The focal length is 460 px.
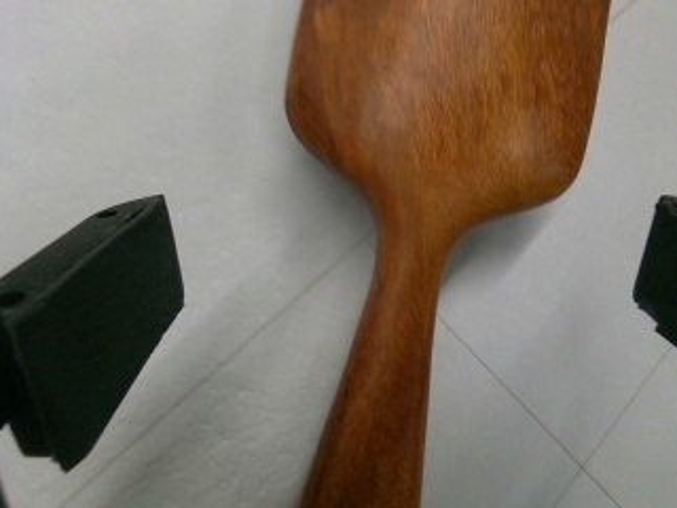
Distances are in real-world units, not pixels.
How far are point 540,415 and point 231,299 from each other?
0.315 feet

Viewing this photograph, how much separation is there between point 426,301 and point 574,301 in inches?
3.10

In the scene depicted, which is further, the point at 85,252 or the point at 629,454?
the point at 629,454

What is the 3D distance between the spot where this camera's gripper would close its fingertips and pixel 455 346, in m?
0.05

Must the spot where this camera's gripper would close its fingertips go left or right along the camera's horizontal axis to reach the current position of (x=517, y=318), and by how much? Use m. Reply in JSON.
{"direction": "right", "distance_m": 0.041}

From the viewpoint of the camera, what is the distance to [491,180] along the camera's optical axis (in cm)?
10.7

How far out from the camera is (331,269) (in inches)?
5.41

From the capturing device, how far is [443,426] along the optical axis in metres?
0.13

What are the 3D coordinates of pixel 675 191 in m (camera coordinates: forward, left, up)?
(0.152, -0.120, 0.022)

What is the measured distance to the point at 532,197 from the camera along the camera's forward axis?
9.4 centimetres

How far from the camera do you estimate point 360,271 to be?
138mm

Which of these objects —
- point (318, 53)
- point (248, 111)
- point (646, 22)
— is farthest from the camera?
point (646, 22)

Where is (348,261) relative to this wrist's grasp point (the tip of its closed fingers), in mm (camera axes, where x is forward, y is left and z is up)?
(31, 11, -7)

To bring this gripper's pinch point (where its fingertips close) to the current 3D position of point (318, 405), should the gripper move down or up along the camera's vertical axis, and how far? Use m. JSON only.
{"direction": "down", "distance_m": 0.046}

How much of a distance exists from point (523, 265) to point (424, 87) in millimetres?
71

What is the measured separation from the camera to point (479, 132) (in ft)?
0.35

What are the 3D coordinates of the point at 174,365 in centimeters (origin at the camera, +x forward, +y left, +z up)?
(12.8, 4.4, -3.0)

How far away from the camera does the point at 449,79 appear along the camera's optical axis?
9.5 centimetres

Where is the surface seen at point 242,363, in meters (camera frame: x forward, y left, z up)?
(0.129, 0.026, -0.030)

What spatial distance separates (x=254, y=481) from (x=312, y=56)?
4.11 inches

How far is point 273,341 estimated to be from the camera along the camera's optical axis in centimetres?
13.1

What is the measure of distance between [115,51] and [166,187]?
4.9cm

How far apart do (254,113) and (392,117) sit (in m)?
0.06

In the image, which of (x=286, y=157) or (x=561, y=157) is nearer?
(x=561, y=157)

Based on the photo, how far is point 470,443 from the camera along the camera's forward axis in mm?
127

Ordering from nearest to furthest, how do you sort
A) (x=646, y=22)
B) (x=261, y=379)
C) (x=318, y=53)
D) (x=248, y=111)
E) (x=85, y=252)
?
(x=85, y=252) < (x=318, y=53) < (x=261, y=379) < (x=248, y=111) < (x=646, y=22)

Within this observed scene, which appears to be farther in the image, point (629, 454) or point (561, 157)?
point (629, 454)
